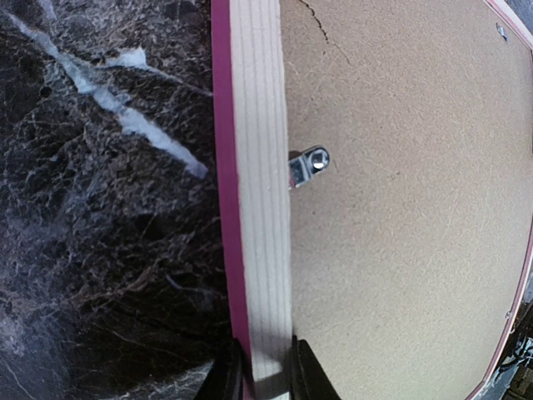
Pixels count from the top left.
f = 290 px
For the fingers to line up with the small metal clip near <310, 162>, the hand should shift 0.013 m right.
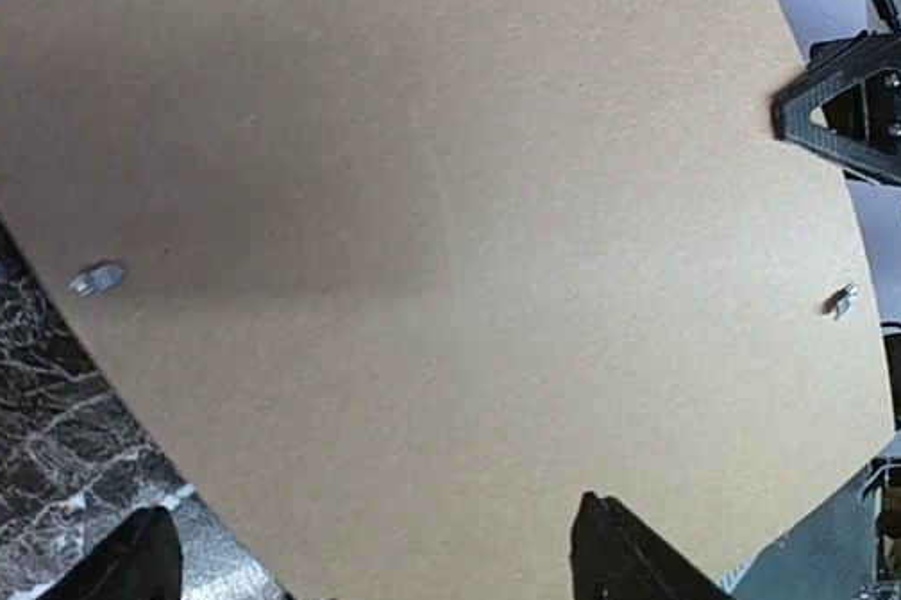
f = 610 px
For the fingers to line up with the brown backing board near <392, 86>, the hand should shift 0.006 m right.
